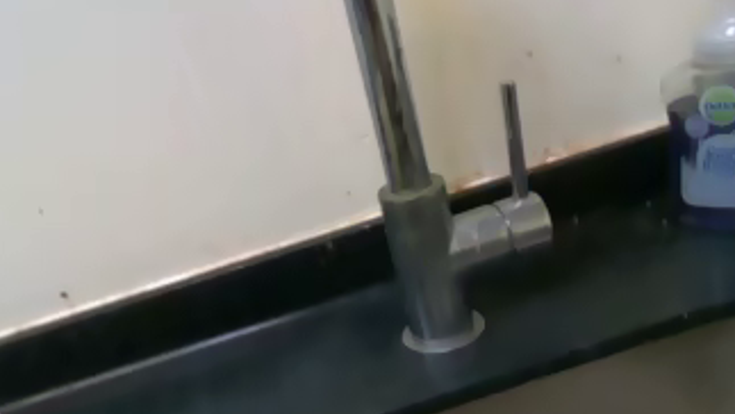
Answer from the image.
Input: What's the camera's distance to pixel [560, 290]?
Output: 43.0 cm.
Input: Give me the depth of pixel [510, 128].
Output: 44.5 cm.
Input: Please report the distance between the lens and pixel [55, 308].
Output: 46.6 cm.
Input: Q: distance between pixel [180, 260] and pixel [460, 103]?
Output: 20.4 cm.
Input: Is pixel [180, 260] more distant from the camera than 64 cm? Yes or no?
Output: No.
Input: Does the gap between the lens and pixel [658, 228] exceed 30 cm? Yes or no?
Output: Yes.
